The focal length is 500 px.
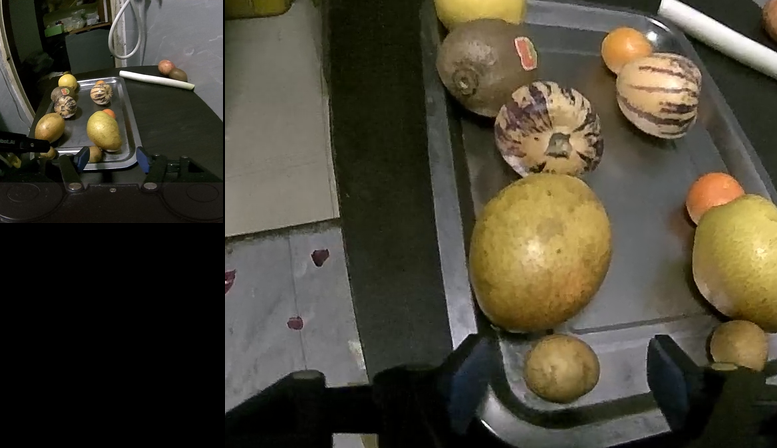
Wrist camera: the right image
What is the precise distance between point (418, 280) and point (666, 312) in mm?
119

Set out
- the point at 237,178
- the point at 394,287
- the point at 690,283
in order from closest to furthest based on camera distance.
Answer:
the point at 394,287 < the point at 690,283 < the point at 237,178

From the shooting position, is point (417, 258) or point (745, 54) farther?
point (745, 54)

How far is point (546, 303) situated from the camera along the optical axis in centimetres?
17.6

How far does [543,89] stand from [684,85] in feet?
0.304

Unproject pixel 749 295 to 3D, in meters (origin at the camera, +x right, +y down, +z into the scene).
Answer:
(0.110, 0.032, 0.199)

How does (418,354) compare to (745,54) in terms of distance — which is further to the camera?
(745,54)

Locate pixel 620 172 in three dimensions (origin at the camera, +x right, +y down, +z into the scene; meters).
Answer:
(0.068, -0.030, 0.275)

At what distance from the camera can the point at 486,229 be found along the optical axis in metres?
0.185

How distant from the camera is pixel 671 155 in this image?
11.49 inches

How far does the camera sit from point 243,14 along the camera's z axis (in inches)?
53.95

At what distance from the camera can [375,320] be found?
199 mm

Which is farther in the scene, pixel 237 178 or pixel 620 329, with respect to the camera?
pixel 237 178

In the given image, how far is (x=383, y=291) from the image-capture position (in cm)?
20.7

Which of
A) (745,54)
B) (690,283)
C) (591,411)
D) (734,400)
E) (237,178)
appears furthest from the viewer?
(237,178)

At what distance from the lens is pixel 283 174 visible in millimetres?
1106

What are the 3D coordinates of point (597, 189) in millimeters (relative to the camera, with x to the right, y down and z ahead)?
(52, -19, 265)

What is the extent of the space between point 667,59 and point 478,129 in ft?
0.391

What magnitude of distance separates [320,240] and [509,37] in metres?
0.910

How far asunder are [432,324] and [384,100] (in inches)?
5.33

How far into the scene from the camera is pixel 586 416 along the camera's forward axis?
0.184 metres

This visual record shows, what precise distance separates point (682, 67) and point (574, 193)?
133mm

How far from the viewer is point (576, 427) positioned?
174 mm
